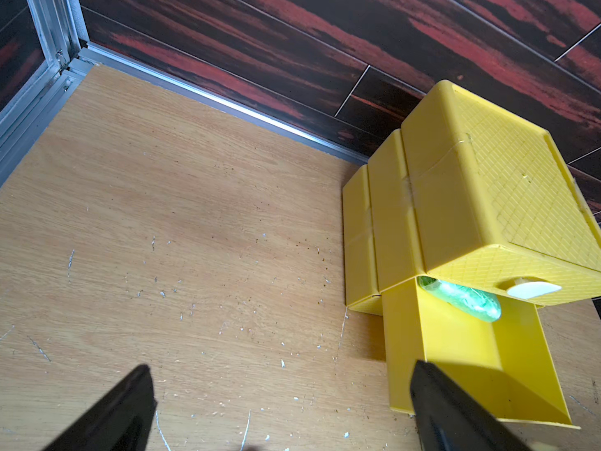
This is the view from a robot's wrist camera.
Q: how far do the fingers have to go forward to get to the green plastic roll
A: 20.1cm.
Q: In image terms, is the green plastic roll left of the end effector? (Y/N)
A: N.
